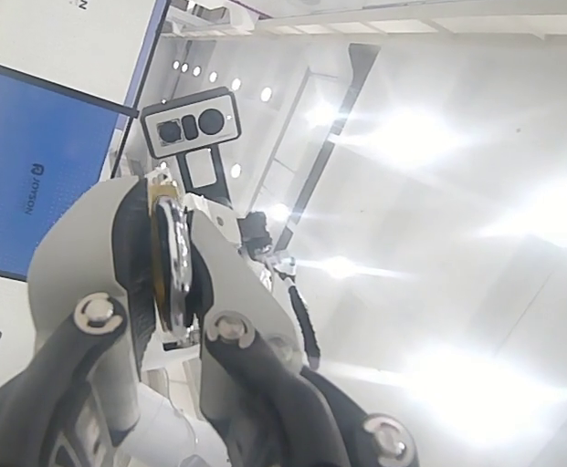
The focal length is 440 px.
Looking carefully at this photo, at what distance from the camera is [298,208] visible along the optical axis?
20.717 ft

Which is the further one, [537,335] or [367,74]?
[367,74]

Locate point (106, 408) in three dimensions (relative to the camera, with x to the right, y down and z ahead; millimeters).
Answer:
(-37, 37, 87)

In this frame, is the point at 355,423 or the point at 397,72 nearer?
the point at 355,423

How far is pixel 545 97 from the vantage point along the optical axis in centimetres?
459.2

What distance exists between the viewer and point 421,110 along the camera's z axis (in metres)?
5.352

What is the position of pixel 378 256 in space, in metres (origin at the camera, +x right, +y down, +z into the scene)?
(1.071, 0.267, 5.450)

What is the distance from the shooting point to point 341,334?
17.748 feet

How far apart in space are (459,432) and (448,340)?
0.863 metres

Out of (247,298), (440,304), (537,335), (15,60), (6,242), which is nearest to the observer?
(247,298)

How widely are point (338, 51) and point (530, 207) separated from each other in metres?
3.202

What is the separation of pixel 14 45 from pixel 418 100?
14.292 feet

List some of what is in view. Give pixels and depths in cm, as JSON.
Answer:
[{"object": "lock", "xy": [170, 267], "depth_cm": 10.7}]

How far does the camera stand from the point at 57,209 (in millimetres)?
2986

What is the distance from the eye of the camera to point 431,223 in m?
5.082

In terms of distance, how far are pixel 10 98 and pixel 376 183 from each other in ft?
13.734

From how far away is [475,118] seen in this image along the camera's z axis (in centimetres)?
496.6

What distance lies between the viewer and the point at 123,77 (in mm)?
2792
